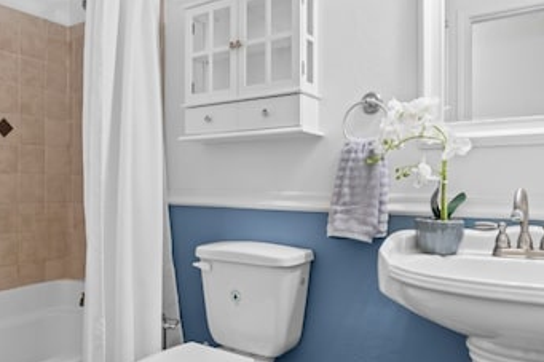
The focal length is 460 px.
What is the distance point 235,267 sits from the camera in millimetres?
1646

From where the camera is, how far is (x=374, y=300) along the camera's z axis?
159 cm

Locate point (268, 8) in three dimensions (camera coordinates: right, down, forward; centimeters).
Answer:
(-2, -61, 166)

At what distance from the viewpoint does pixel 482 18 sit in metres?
1.46

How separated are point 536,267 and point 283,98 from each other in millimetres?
895

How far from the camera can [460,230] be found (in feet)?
4.30

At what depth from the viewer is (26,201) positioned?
2.25 meters

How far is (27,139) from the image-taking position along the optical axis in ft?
7.42

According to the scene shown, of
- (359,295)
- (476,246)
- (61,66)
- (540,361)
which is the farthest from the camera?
(61,66)

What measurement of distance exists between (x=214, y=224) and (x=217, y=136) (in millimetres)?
393

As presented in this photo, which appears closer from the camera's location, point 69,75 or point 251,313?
point 251,313

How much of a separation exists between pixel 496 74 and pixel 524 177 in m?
0.32

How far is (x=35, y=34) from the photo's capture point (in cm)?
230

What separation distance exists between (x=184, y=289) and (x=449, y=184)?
1.17 metres

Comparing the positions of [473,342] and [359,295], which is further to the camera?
[359,295]

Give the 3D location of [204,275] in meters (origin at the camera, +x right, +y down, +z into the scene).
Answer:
(-0.26, 0.35, 1.72)

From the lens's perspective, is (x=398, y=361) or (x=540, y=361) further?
(x=398, y=361)

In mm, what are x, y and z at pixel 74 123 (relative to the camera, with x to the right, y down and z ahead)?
(-1104, -319, 2469)

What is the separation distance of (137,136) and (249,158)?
1.48ft

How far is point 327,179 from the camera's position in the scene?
1.68 meters

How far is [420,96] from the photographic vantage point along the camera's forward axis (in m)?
1.50

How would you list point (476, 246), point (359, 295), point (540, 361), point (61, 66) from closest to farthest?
point (540, 361) < point (476, 246) < point (359, 295) < point (61, 66)

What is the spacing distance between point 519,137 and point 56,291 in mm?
2174
